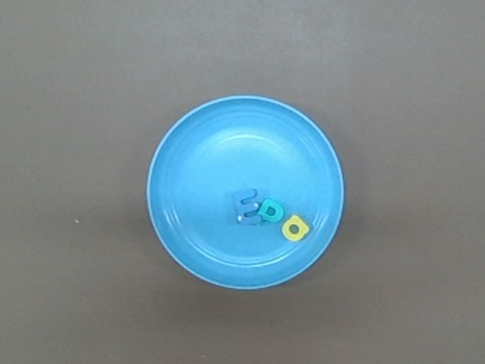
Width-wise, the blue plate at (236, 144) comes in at 197 millimeters.
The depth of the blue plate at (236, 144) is 556 millimeters.
